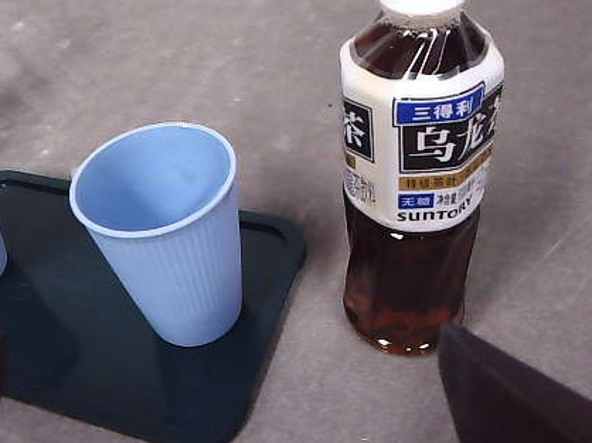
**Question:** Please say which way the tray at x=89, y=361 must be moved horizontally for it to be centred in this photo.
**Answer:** right

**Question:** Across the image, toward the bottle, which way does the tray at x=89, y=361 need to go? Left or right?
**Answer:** right

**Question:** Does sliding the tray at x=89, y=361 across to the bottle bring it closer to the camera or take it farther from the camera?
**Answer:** closer

